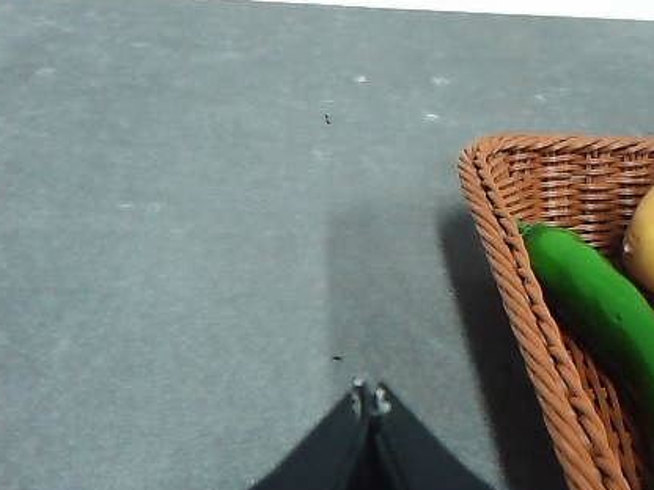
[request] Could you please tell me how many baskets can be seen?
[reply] There is one basket.
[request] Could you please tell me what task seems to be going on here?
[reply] A gripper seems to be working near a basket of produce, possibly to pick up or place an item.
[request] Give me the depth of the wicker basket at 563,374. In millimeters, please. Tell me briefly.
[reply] Looks like 209 millimeters.
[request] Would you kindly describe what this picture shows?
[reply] A dark gripper is over a grey surface, with a brown wicker basket at the right holding a long green item and a rounded yellow-orange item that is partly cut off.
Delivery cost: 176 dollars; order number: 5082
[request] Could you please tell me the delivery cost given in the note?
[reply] 176 dollars
